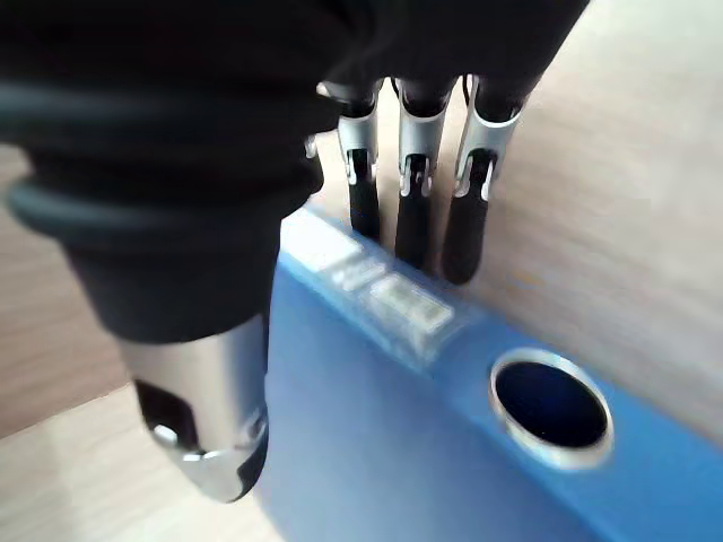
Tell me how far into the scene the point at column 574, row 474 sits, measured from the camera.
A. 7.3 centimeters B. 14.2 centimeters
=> A. 7.3 centimeters
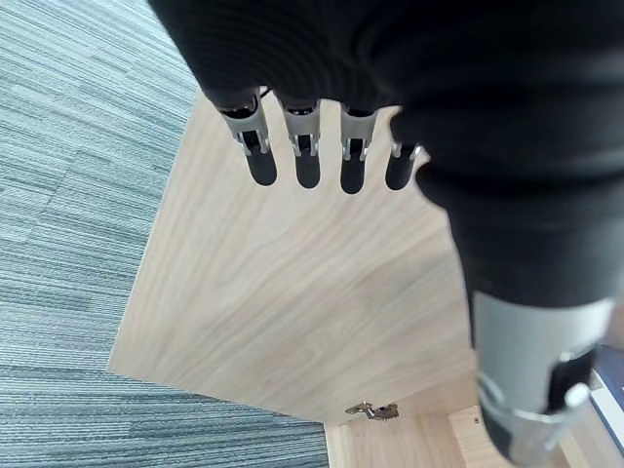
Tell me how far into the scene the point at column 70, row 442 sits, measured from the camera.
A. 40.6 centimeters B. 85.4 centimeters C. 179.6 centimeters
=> A. 40.6 centimeters
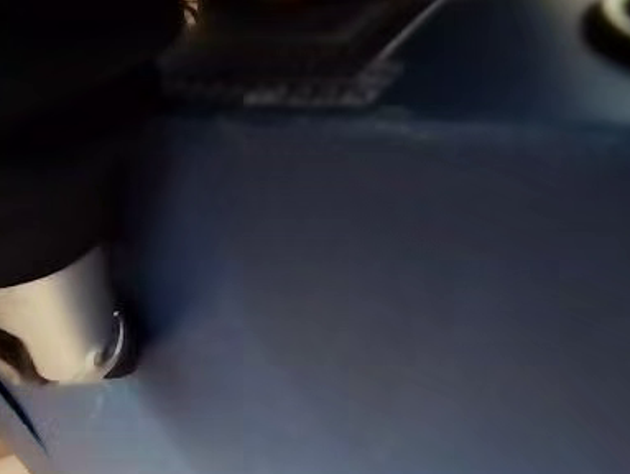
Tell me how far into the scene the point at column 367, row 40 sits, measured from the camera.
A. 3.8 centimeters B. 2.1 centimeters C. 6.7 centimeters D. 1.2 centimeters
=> C. 6.7 centimeters
